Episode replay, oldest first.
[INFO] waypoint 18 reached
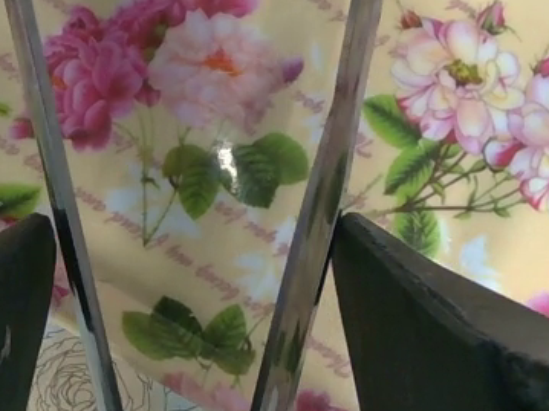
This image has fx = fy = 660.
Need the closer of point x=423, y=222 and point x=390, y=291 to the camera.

point x=390, y=291

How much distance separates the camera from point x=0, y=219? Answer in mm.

~161 mm

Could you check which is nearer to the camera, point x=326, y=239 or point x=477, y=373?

point x=477, y=373

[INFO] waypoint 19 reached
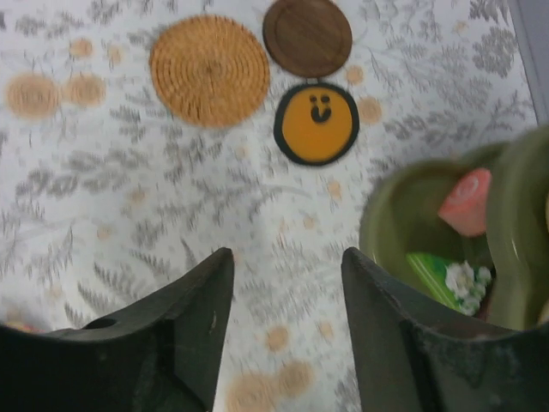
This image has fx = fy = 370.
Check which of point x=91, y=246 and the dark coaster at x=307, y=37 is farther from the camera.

the dark coaster at x=307, y=37

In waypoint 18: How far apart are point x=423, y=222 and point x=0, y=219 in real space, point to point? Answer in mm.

~110 mm

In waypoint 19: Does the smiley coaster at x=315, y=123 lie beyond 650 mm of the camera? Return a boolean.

false

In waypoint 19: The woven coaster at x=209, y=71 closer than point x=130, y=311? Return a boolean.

false

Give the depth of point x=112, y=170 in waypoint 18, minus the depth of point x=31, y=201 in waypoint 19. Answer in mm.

-141 mm

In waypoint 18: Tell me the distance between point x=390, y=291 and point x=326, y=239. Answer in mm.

~65 mm

